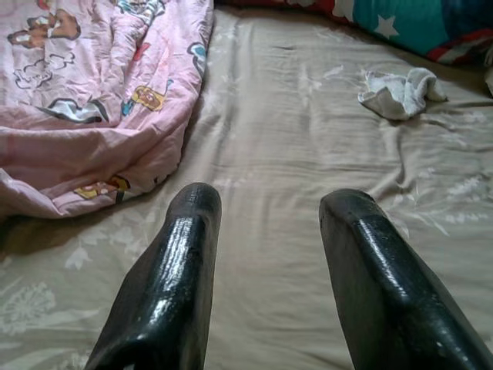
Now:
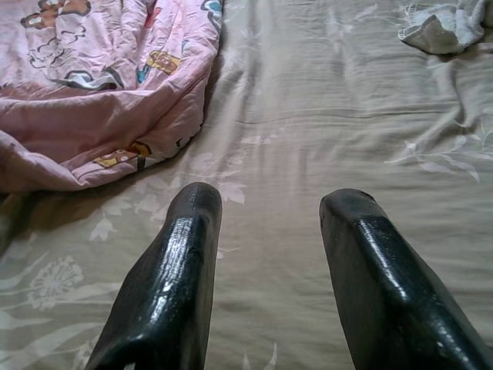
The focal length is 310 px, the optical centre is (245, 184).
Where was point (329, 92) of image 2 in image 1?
[294, 144]
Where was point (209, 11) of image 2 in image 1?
[194, 56]
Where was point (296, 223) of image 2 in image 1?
[255, 263]
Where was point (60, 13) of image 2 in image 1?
[50, 36]
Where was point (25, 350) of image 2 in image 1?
out of view
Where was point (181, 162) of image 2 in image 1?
[157, 198]
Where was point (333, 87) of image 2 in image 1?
[299, 139]
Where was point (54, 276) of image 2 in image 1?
[26, 301]
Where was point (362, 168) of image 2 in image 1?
[316, 217]
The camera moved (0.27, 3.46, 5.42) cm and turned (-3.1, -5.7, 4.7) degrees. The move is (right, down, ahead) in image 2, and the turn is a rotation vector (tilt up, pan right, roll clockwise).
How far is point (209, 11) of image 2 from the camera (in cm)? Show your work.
In image 1: (194, 56)
Lens distortion: small
Without the rotation = (194, 56) rotated by (3.1, 5.7, -4.7) degrees = (213, 41)
Shift in y = 41 - 11 = 30 px
Pixels from centre = 41 - 184 = -143 px
Depth = (focal length * move down - pixels from centre * move ahead) / shift = (310 * 3.46 - (-143) * 5.42) / 30 = (1072.6 - (-775.06)) / 30 = 1847.66 / 30 = 61.6 cm
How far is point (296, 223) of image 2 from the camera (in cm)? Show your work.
In image 1: (255, 263)
Lens distortion: small
Without the rotation = (255, 263) rotated by (3.1, 5.7, -4.7) degrees = (292, 244)
Shift in y = 244 - 223 = 21 px
Pixels from centre = 244 - 184 = 60 px
Depth = (focal length * move down - pixels from centre * move ahead) / shift = (310 * 3.46 - 60 * 5.42) / 21 = (1072.6 - 325.2) / 21 = 747.4 / 21 = 35.6 cm
